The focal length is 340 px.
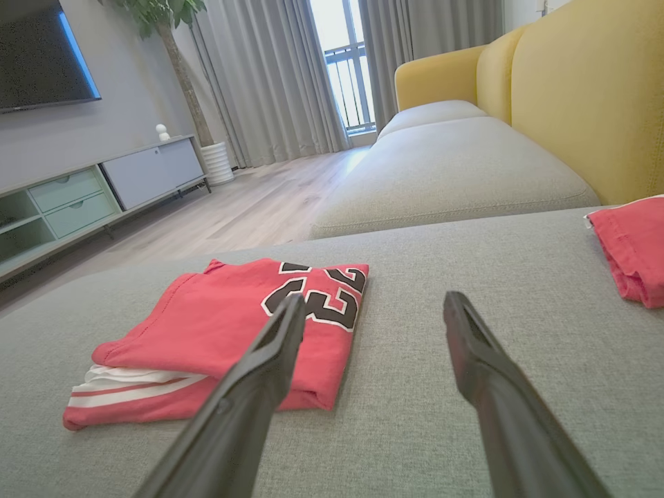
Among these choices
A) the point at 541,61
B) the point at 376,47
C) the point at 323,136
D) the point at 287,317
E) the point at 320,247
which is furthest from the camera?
the point at 323,136

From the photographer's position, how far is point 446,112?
1773 millimetres

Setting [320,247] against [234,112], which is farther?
[234,112]

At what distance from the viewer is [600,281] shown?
0.251 meters

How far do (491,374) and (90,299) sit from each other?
0.560 metres

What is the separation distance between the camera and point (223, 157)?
3458 millimetres

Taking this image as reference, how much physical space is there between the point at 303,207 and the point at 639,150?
1741mm

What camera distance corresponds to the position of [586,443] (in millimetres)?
151

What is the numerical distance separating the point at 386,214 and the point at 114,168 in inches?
89.96

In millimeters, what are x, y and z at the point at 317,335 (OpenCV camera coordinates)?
(-10, 62, 242)

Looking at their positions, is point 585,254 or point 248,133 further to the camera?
point 248,133

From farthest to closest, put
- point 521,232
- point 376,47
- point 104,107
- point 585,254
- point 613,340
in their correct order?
point 376,47
point 104,107
point 521,232
point 585,254
point 613,340

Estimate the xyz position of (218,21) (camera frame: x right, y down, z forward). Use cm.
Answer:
(-111.5, -224.8, 363.6)

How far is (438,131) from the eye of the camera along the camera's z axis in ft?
3.936

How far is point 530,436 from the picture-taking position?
0.185ft

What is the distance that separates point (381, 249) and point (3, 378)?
0.413 m

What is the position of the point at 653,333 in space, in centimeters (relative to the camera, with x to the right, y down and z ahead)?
(21.0, 5.5, 19.4)

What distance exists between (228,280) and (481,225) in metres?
0.306

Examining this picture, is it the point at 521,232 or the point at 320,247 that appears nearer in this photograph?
the point at 521,232

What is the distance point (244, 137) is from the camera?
13.344 ft

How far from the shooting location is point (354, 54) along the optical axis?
11.616 ft

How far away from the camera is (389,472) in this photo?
16.7cm

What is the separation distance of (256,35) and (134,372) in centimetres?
404.0
